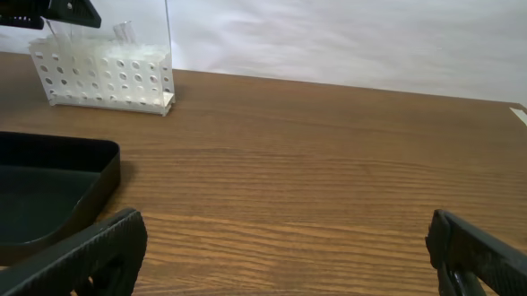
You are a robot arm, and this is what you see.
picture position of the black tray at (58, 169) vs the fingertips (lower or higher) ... higher
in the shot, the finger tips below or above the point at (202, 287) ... above
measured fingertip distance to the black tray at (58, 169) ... 13.9 in
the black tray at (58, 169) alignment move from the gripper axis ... 10.5 in to the left, then 4.7 in down
